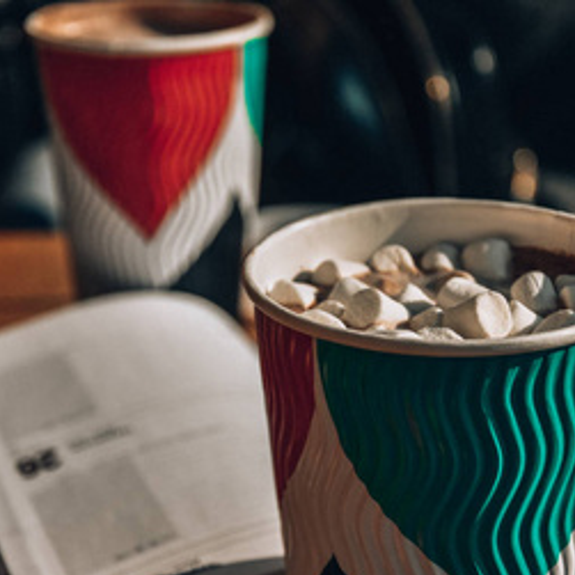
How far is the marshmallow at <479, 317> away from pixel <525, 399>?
2 cm
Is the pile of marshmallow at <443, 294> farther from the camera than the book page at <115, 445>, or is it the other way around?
The book page
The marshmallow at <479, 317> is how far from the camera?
34 cm
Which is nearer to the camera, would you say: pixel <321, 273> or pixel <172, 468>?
Pixel <321, 273>
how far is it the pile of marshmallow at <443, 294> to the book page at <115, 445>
15 cm
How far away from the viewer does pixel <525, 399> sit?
33 cm
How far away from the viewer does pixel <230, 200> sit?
59 cm
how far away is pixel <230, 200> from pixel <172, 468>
15 cm
